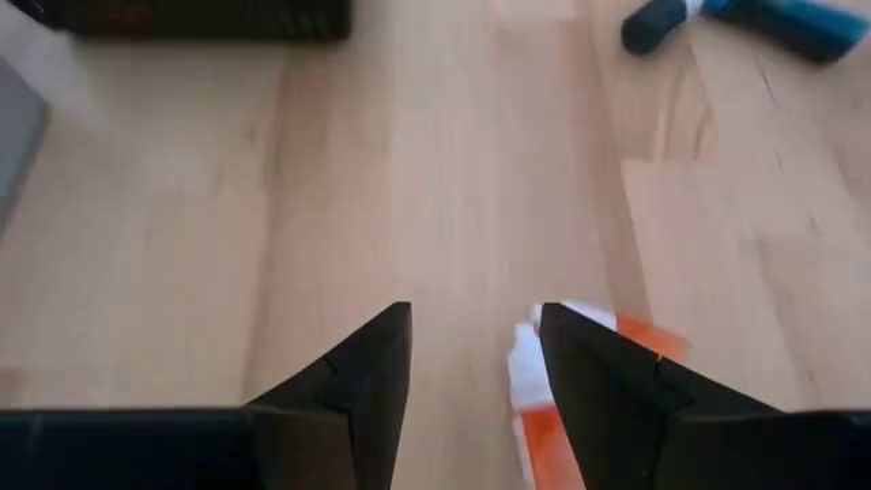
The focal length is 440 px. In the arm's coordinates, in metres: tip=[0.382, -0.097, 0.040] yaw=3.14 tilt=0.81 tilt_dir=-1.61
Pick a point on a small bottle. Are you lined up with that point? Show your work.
Small bottle: pixel (549, 451)
Going straight down, the gripper lands at: (464, 364)
Error right in the picture ~ 0.026 m
Error up in the picture ~ -0.028 m
Picture right, in the arm's axes = (cos(yaw), sin(yaw)) = (cos(3.14), sin(3.14)) = (-1.000, 0.002)
Picture up, in the arm's axes = (-sin(yaw), cos(yaw)) = (-0.002, -1.000)
Move = error right * picture right + error up * picture up = 0.026 * (-1.000, 0.002) + (-0.028) * (-0.002, -1.000) = (-0.026, 0.028) m
New position = tip + move = (0.382, -0.097) + (-0.026, 0.028) = (0.356, -0.069) m
Length of the move = sqrt((-0.026)**2 + 0.028**2) = 0.038 m
Lined up (within 0.02 m)? 0.038 >= 0.02, so no
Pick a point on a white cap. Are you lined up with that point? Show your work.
White cap: pixel (527, 372)
Going straight down, the gripper lands at: (464, 364)
Error right in the picture ~ 0.021 m
Error up in the picture ~ -0.003 m
Picture right, in the arm's axes = (cos(yaw), sin(yaw)) = (cos(3.14), sin(3.14)) = (-1.000, 0.002)
Picture up, in the arm's axes = (-sin(yaw), cos(yaw)) = (-0.002, -1.000)
Move = error right * picture right + error up * picture up = 0.021 * (-1.000, 0.002) + (-0.003) * (-0.002, -1.000) = (-0.021, 0.003) m
New position = tip + move = (0.382, -0.097) + (-0.021, 0.003) = (0.361, -0.094) m
Length of the move = sqrt((-0.021)**2 + 0.003**2) = 0.021 m
Lined up (within 0.02 m)? 0.021 >= 0.02, so no
